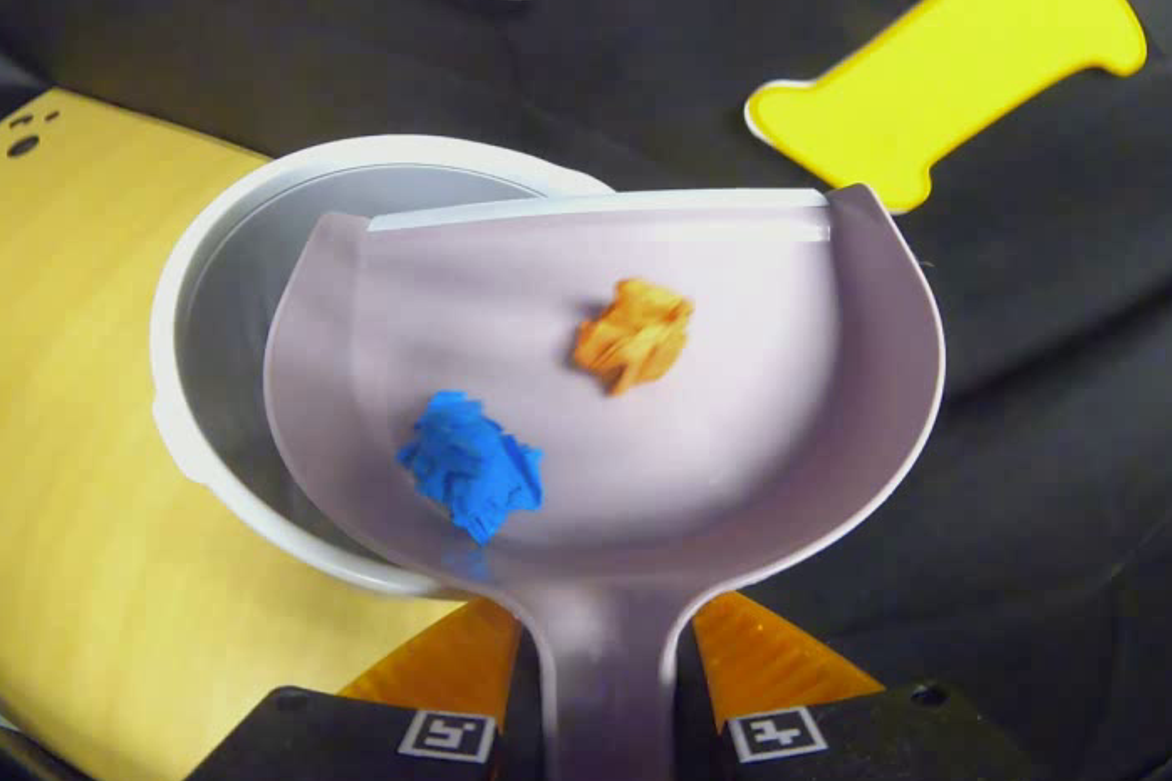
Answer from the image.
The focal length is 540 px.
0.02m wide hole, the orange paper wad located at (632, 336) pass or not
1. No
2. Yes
1.
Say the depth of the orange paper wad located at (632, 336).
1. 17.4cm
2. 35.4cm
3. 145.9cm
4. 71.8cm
1.
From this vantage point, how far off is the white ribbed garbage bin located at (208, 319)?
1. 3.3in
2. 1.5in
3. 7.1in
3.
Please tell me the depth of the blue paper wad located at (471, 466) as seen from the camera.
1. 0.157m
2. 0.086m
1.
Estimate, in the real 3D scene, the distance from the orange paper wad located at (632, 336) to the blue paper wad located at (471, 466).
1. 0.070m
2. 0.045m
1.
